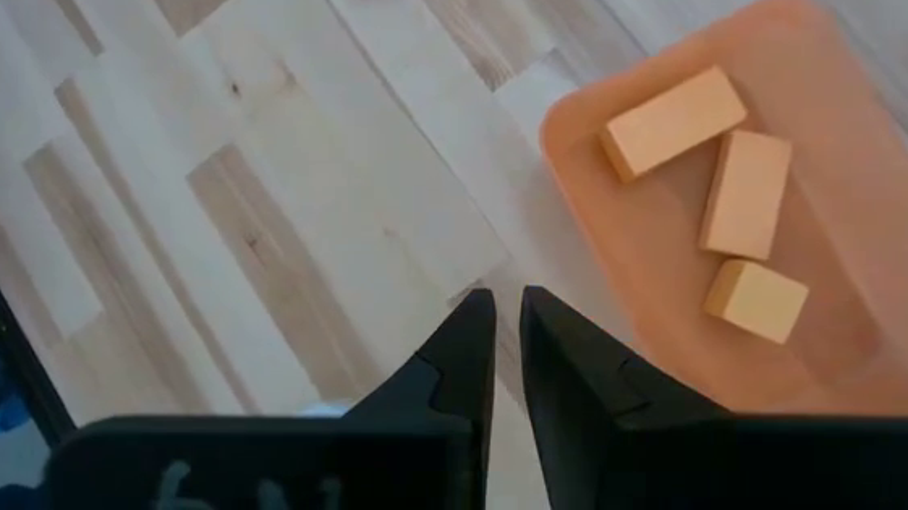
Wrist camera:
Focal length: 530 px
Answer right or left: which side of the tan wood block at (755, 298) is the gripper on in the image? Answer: left
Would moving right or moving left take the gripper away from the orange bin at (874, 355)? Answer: left
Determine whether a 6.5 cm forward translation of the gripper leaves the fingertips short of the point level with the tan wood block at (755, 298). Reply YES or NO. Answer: YES
